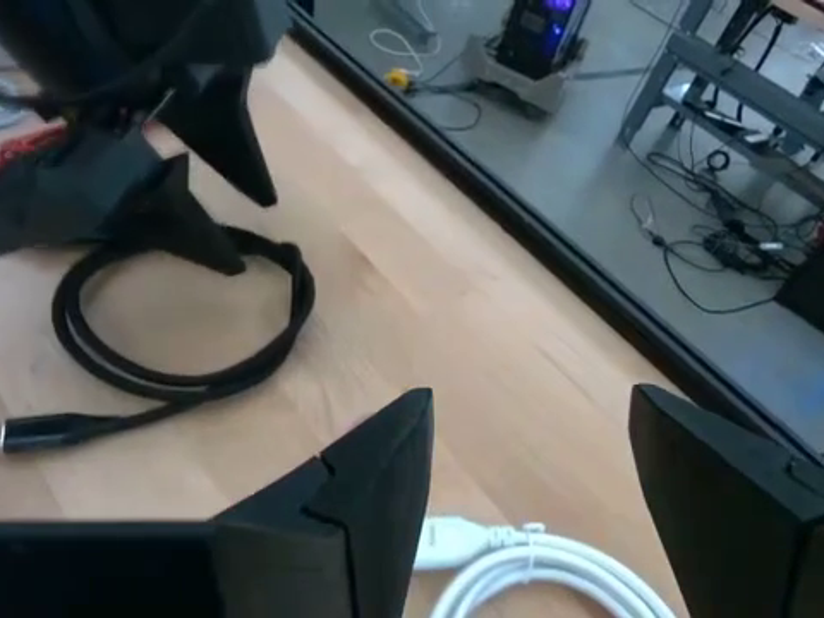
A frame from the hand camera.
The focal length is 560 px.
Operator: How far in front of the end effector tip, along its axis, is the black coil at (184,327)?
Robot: 159 mm
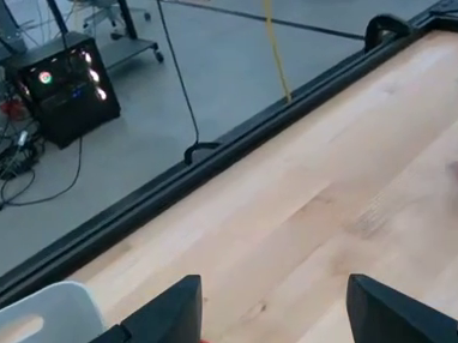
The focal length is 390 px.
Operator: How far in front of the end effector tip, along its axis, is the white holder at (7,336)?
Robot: 135 mm
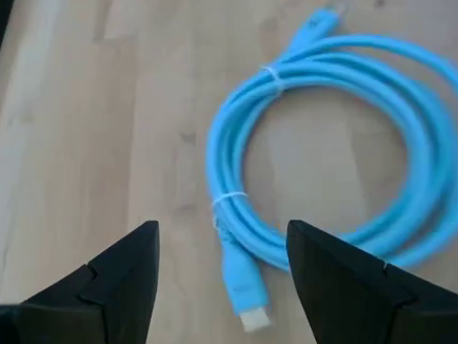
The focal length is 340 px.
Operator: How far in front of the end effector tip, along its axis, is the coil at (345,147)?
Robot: 87 mm
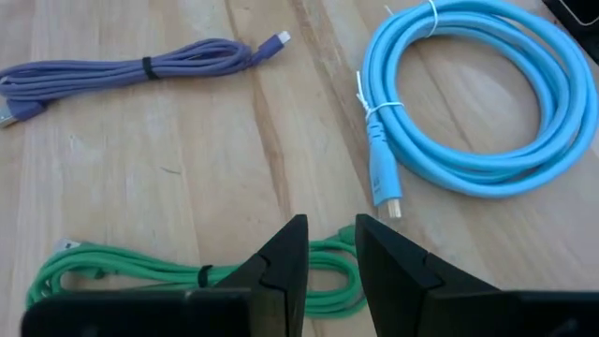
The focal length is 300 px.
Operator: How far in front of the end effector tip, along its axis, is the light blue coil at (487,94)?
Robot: 106 mm
